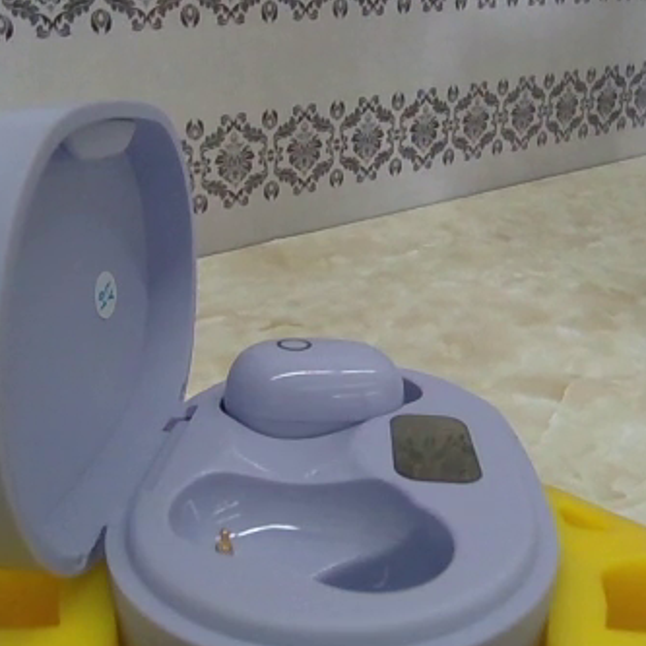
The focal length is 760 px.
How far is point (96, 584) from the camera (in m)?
0.066
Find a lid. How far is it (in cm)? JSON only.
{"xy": [39, 342], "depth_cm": 7.1}
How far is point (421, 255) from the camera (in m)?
0.586
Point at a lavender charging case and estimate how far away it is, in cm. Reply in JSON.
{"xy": [367, 563], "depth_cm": 6.9}
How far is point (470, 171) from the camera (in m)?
0.703
